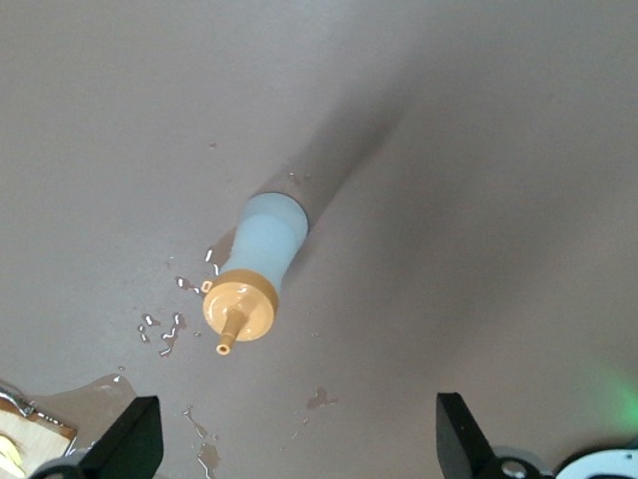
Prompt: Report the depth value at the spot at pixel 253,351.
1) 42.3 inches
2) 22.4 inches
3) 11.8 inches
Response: 2) 22.4 inches

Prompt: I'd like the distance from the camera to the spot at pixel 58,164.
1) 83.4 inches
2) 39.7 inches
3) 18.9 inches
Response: 3) 18.9 inches

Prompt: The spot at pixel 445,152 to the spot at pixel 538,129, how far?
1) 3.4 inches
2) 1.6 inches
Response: 1) 3.4 inches

